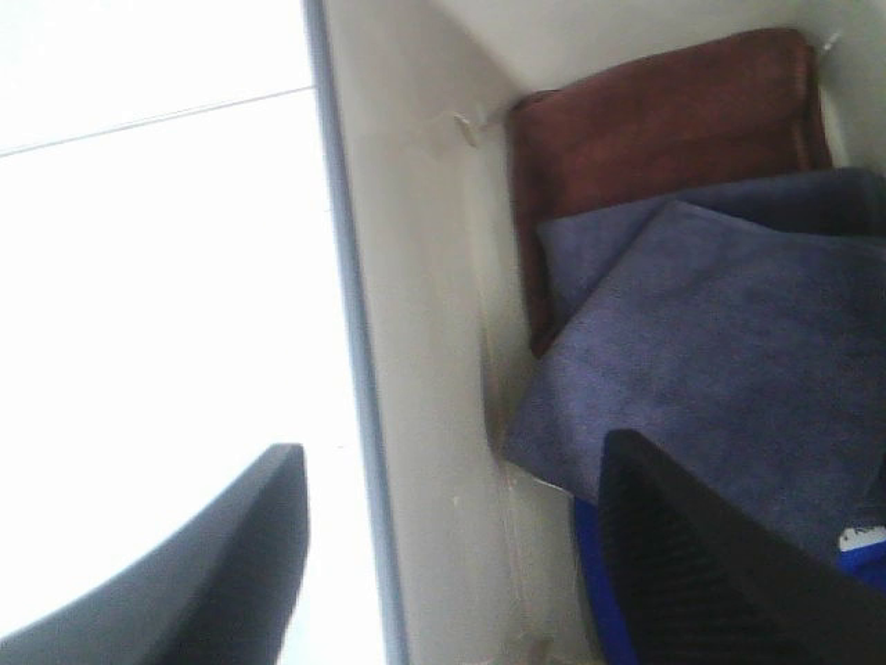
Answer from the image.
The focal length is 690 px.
Input: If the end effector should aim straight at the brown towel at pixel (651, 125), what in-plane move is needed?
Output: 0.12m to the right, 0.03m up
Input: Would lining up on the folded blue-grey towel at pixel (720, 319) mean heading right? Yes or no?
Output: yes
Input: In the direction the gripper is pointing, how far off is the folded blue-grey towel at pixel (720, 319)?
Output: approximately 0.21m
Input: Along the tool's pointing axis, how far past the tip is the brown towel at pixel (651, 125)?
Output: approximately 0.29m
